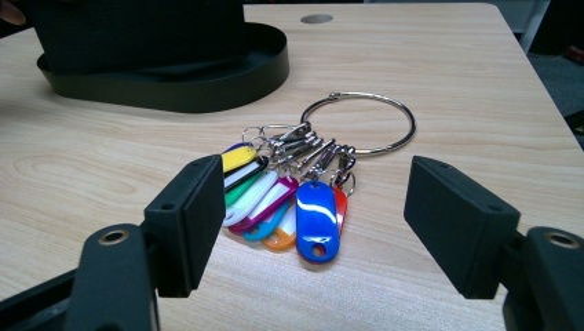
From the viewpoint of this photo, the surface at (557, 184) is 17.3 cm away.
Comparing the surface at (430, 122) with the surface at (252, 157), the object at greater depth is the surface at (430, 122).
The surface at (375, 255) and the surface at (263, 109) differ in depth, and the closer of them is the surface at (375, 255).
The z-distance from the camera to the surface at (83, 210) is 19.1 cm.
